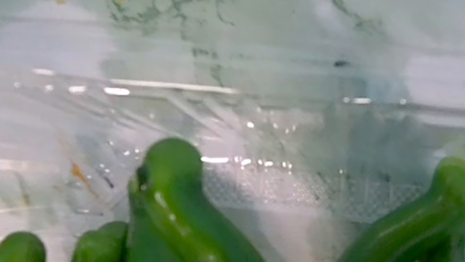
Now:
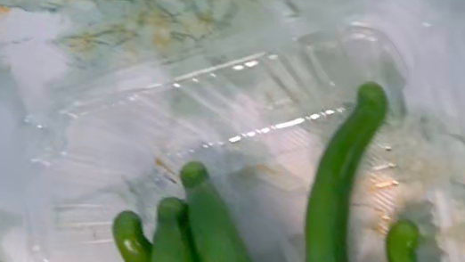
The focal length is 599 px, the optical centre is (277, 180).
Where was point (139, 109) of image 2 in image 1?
[64, 94]
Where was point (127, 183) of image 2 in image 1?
[22, 186]
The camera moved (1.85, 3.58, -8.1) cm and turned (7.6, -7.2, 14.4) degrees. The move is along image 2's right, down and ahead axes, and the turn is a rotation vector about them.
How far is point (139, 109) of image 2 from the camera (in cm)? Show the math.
Match in image 1: (64, 94)
Lens distortion: small, but non-square pixels can throw off triangulation
Depth by eye ≈ 24.1 cm
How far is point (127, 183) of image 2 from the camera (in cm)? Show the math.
Match in image 1: (22, 186)
Lens distortion: small
With the camera's turn undone = (22, 186) rotated by (-7.6, 7.2, -14.4) degrees = (122, 316)
Shift in y = 316 − 183 = 133 px
Pixels from centre = 316 − 180 = 136 px
Depth = (focal length × move down − pixels from centre × move ahead) / shift = (599 × 3.58 − 136 × (-8.1)) / 133 = (2144.42 − (-1101.6)) / 133 = 3246.02 / 133 = 24.4 cm
